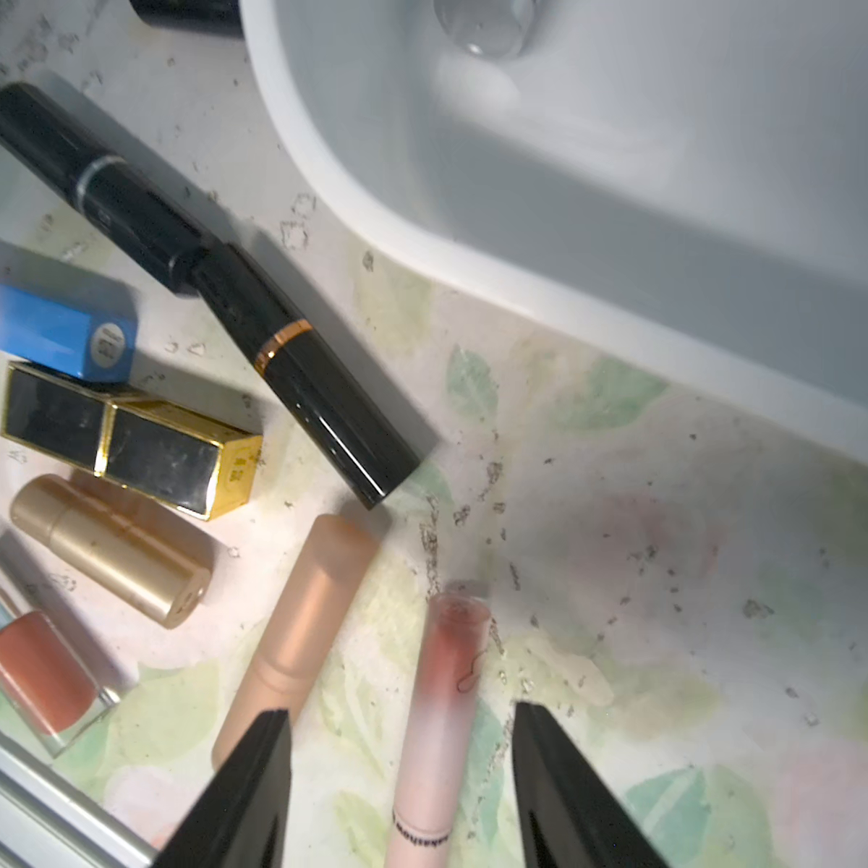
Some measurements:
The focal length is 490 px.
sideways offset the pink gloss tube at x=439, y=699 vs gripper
1.3 cm right
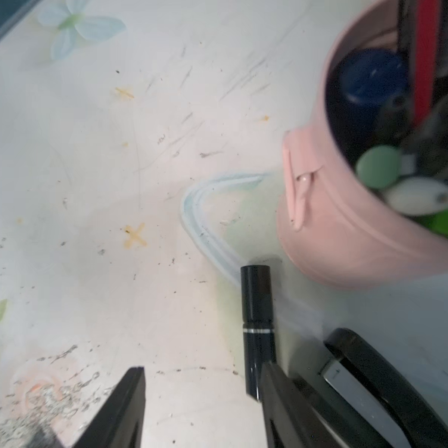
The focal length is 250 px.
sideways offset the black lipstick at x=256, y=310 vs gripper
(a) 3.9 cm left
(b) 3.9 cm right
(b) 3.9 cm right
